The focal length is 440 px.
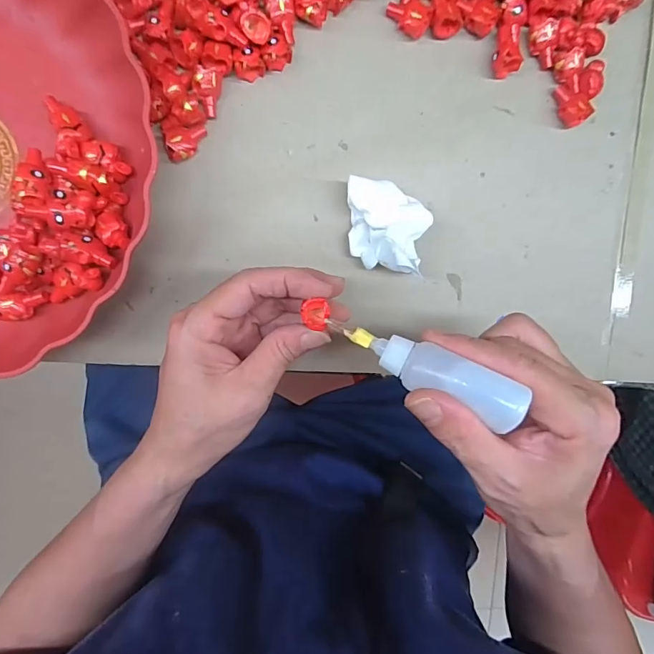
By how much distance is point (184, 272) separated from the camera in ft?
0.881

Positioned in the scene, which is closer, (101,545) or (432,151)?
(101,545)

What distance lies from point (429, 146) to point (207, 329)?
0.183m

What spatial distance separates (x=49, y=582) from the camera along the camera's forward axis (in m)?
0.247

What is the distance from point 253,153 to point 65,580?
27.3 centimetres

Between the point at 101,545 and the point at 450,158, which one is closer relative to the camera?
the point at 101,545

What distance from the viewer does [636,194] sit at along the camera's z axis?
293 millimetres

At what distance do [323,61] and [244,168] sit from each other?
0.080 metres

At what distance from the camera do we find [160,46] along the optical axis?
247mm

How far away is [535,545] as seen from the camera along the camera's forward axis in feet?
0.721

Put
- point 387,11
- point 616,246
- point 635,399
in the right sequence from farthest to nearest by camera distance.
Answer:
1. point 635,399
2. point 616,246
3. point 387,11

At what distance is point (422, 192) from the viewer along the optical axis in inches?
11.04

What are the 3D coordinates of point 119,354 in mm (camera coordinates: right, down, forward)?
(-130, 17, 269)

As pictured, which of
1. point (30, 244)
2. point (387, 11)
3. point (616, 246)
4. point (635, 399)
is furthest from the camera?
point (635, 399)

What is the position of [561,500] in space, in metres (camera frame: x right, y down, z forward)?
(0.102, 0.076, 0.192)

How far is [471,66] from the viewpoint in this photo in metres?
0.278

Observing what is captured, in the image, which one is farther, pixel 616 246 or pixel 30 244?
pixel 616 246

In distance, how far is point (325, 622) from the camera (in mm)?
212

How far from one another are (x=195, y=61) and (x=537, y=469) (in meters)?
0.278

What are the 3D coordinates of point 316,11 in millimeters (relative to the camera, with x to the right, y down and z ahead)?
(-6, -179, 250)

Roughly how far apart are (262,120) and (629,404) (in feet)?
2.044

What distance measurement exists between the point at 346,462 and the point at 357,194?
24.1 cm

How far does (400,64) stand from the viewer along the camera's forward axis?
27.3 cm
